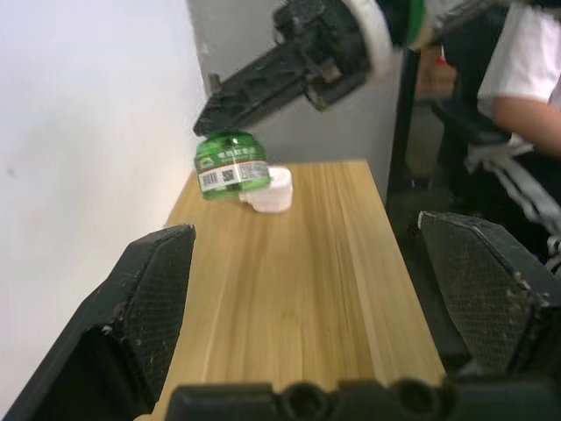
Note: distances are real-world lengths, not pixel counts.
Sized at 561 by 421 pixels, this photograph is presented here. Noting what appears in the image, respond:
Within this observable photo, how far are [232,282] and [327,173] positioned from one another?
0.894 ft

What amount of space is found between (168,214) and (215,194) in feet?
1.072

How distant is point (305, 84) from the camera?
18.4cm

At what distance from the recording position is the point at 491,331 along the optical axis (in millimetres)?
72

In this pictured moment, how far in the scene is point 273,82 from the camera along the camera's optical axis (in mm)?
176

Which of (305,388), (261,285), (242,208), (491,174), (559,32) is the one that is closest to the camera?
(305,388)

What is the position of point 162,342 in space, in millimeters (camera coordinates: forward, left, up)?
(75, 25, -29)

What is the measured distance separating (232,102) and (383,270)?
0.878 ft

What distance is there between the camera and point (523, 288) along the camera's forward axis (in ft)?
0.208

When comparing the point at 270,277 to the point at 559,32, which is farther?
the point at 559,32

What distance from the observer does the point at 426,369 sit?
10.87 inches

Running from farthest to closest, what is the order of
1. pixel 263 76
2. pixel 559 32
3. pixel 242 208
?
pixel 559 32, pixel 242 208, pixel 263 76

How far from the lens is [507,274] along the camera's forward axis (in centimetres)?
6.7

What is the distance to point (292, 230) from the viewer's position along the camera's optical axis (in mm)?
448

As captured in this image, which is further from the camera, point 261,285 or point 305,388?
point 261,285

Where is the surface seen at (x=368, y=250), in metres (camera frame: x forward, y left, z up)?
(0.402, -0.104, -0.047)

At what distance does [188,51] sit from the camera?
0.605m

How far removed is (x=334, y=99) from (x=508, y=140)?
2.740 feet

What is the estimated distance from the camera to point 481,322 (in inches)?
2.96

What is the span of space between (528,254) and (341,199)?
0.432 meters

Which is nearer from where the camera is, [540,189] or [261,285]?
[261,285]

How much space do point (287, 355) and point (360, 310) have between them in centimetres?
8.3

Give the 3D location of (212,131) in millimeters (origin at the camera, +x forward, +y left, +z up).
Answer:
(187, 36, 42)
